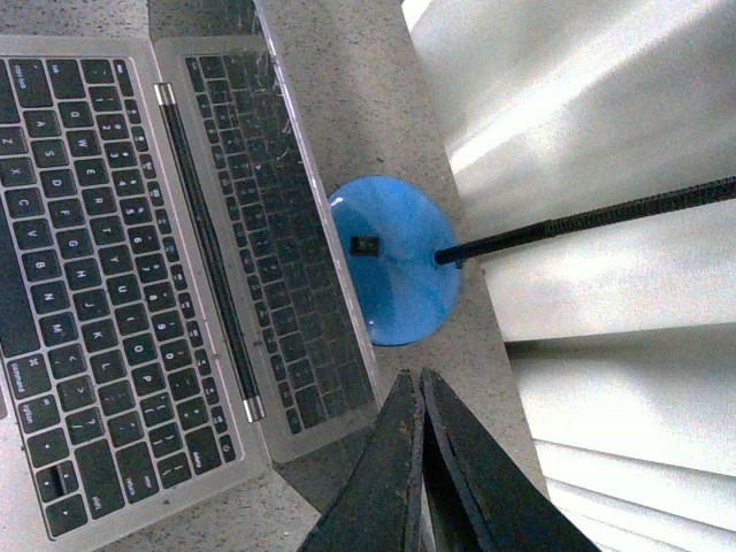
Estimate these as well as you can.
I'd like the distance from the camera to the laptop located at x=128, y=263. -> I'd estimate 283 mm.
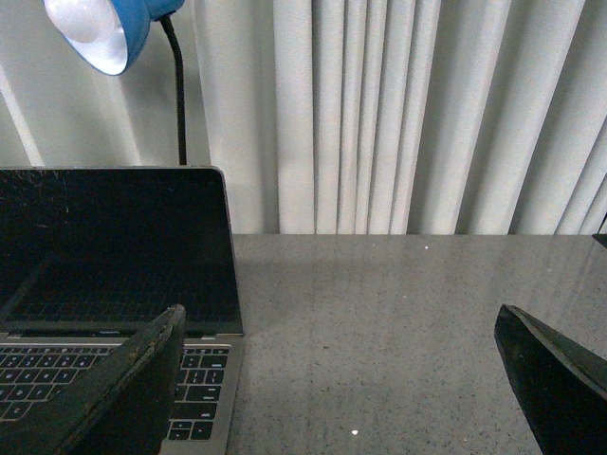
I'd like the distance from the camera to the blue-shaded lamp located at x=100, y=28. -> I'd estimate 351 mm.
